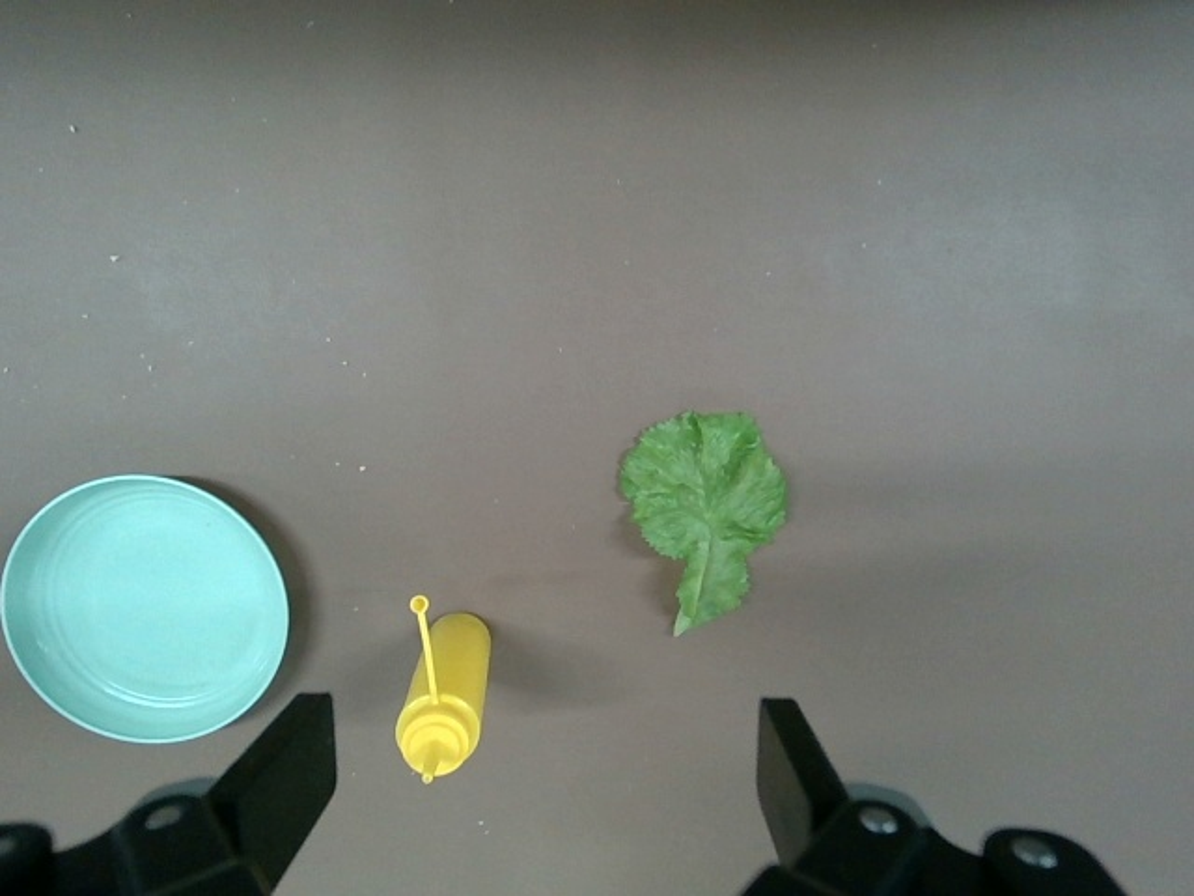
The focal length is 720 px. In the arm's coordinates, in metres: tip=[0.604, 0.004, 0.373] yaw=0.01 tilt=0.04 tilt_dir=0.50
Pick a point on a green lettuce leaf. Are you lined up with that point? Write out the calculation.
Green lettuce leaf: at (702, 484)
Spot straight below the gripper: (565, 482)
Gap right in the picture ≈ 0.101 m
Gap up in the picture ≈ -0.003 m
Picture right, in the arm's axes = (cos(yaw), sin(yaw)) = (cos(0.01), sin(0.01)) = (1.000, 0.010)
Picture up, in the arm's axes = (-sin(yaw), cos(yaw)) = (-0.010, 1.000)
Move = gap right * picture right + gap up * picture up = 0.101 * (1.000, 0.010) + (-0.003) * (-0.010, 1.000) = (0.101, -0.002) m
Goal = tip + move = (0.604, 0.004) + (0.101, -0.002) = (0.705, 0.002) m
Length of the move = sqrt(0.101^2 + (-0.002)^2) = 0.101 m
Lined up (within 0.02 m)? 0.101 >= 0.02, so no
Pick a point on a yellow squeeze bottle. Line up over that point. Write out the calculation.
Yellow squeeze bottle: at (437, 732)
Spot straight below the gripper: (565, 482)
Gap right in the picture ≈ -0.071 m
Gap up in the picture ≈ -0.117 m
Picture right, in the arm's axes = (cos(yaw), sin(yaw)) = (cos(0.01), sin(0.01)) = (1.000, 0.010)
Picture up, in the arm's axes = (-sin(yaw), cos(yaw)) = (-0.010, 1.000)
Move = gap right * picture right + gap up * picture up = -0.071 * (1.000, 0.010) + (-0.117) * (-0.010, 1.000) = (-0.070, -0.118) m
Goal = tip + move = (0.604, 0.004) + (-0.070, -0.118) = (0.534, -0.114) m
Length of the move = sqrt((-0.070)^2 + (-0.118)^2) = 0.137 m
Lined up already (within 0.02 m)? 0.137 >= 0.02, so no
